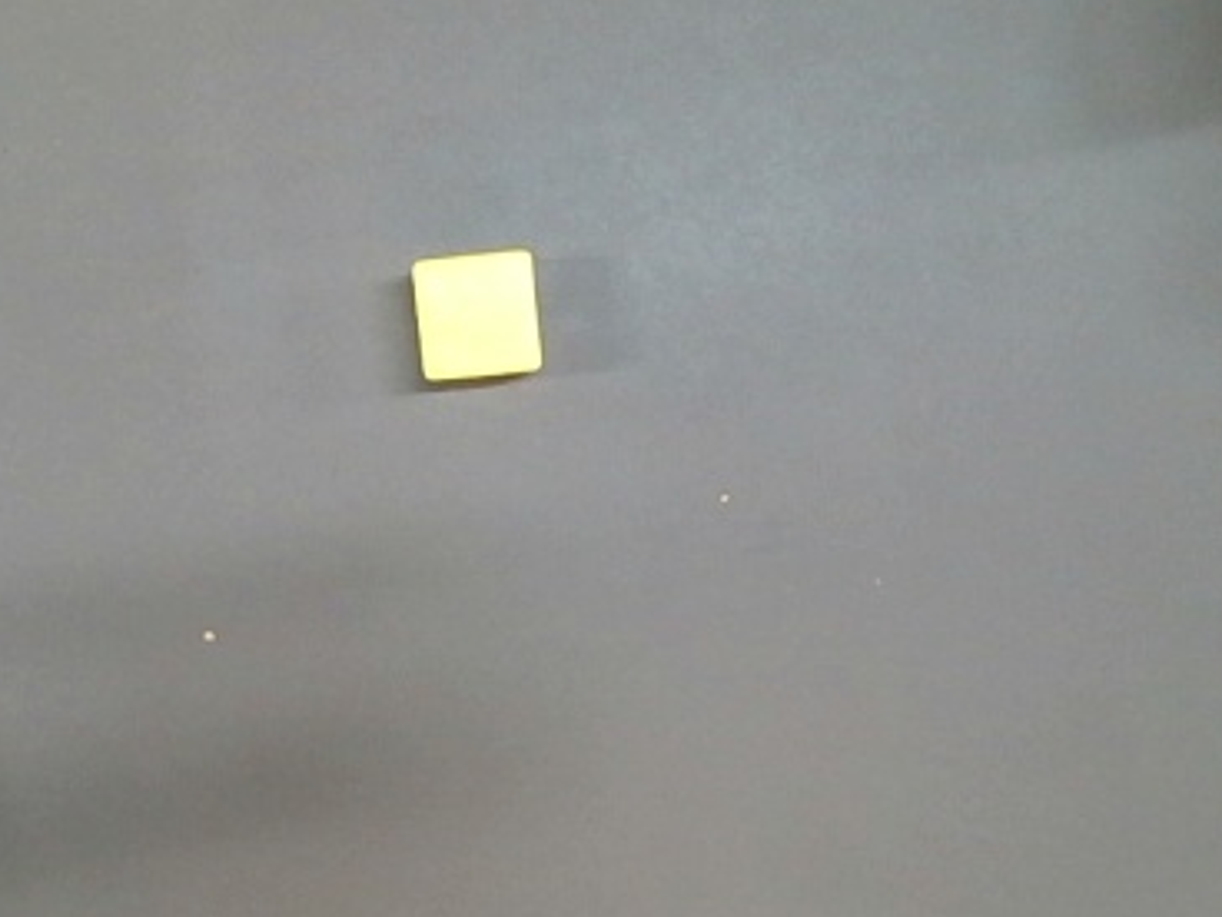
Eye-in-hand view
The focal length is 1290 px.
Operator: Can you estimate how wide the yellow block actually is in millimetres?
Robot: 55
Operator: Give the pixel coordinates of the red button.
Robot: No red button in this image
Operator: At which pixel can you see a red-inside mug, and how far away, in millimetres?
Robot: Not in this picture
